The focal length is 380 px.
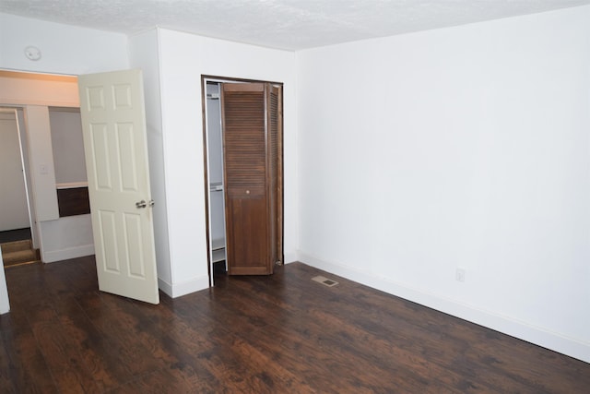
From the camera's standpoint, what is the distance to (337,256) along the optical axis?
4.15 m

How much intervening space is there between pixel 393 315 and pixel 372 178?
1270mm

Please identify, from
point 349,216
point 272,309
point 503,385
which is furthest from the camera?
point 349,216

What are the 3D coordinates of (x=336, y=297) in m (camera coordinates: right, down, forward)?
(0.40, 0.96, 3.59)

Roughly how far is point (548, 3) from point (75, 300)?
4431mm

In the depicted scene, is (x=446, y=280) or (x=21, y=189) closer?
(x=446, y=280)

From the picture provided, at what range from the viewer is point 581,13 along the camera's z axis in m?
2.39

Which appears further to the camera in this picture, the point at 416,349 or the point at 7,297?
the point at 7,297

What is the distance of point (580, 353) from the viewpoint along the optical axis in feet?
8.45

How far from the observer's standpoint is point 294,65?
4262 mm

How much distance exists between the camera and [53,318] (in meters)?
3.21

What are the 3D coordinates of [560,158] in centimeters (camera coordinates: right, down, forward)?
(179, -26, 255)

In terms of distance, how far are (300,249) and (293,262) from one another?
17 cm

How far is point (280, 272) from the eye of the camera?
425cm

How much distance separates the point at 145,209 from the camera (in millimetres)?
3336

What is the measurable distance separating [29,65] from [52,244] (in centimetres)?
244

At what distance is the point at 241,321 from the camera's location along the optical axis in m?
3.14

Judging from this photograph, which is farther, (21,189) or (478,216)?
(21,189)

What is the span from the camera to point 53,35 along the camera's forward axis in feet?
10.5

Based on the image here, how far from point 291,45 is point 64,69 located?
213 cm

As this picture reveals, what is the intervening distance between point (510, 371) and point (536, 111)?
5.79 feet

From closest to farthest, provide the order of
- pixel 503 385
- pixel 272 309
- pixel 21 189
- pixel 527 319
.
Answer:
pixel 503 385 < pixel 527 319 < pixel 272 309 < pixel 21 189

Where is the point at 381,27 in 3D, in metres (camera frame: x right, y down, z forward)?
(0.70, -1.37, 3.04)
